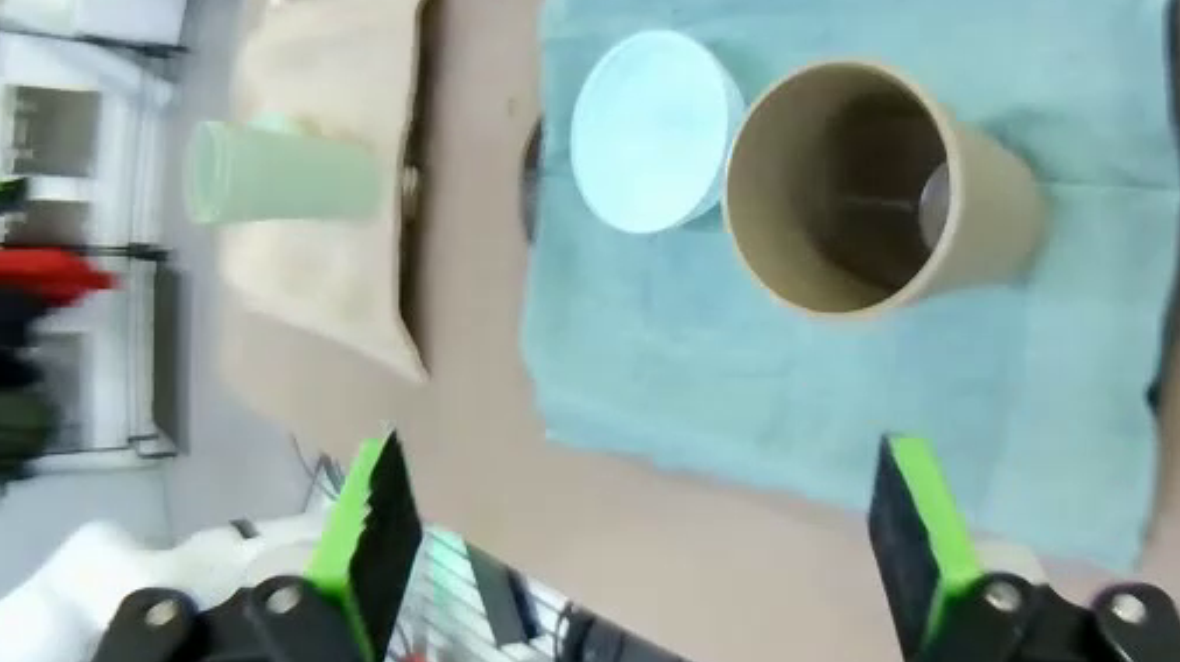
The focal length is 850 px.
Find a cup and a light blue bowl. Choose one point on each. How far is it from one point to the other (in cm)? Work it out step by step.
Cup: at (250, 173), depth ~ 65.2 cm
Light blue bowl: at (658, 108), depth ~ 46.5 cm
Gap in the image plane ~ 33.1 cm
Depth gap = 65.2 - 46.5 = 18.7 cm
Distance = sqrt(gap in the image plane**2 + depth gap**2) = sqrt(33.1**2 + 18.7**2) = 38.0 cm
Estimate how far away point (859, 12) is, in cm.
42.5
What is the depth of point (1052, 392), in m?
0.345
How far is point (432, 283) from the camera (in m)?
0.683
